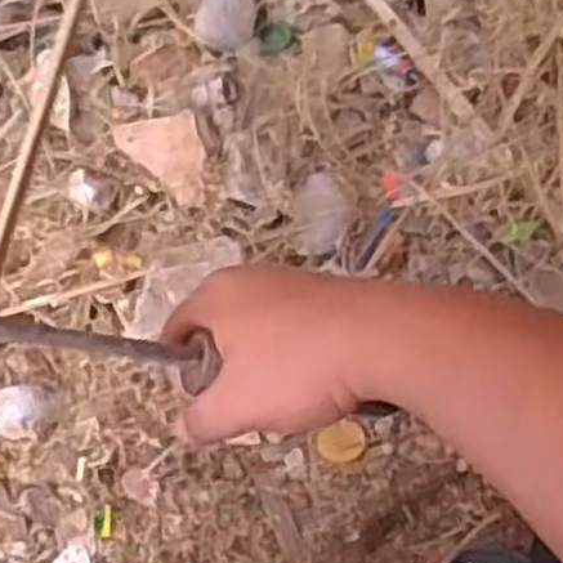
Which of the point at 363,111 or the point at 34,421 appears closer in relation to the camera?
the point at 34,421

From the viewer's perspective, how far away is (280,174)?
83.7 cm

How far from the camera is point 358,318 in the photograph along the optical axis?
1.295ft

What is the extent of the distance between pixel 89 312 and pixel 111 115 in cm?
18.1

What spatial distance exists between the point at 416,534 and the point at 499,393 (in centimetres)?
45.9

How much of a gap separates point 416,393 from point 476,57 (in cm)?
55.1

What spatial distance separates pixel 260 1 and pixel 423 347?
638mm

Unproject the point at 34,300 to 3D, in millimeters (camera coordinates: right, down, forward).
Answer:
(-208, 17, 831)

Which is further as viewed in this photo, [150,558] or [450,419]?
[150,558]

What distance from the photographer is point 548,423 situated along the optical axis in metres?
0.330

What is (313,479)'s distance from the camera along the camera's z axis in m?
0.789

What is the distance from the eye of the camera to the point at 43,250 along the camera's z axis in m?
0.847

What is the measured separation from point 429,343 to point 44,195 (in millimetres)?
566

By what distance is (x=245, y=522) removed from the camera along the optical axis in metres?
0.782

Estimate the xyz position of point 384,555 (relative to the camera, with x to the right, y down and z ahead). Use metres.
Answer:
(0.084, 0.222, 0.776)

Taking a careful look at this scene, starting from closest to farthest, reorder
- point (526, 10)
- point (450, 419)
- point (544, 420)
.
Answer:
point (544, 420) → point (450, 419) → point (526, 10)

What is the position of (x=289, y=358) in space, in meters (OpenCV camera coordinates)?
(0.003, 0.032, 0.407)

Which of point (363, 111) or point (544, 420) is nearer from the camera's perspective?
point (544, 420)

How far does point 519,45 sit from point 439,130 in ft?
0.301

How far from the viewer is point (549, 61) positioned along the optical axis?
0.845 m

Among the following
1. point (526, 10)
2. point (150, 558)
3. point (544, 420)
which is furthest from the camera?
point (526, 10)

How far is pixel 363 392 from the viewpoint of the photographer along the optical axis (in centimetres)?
40.1

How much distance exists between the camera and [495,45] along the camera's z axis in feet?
2.826
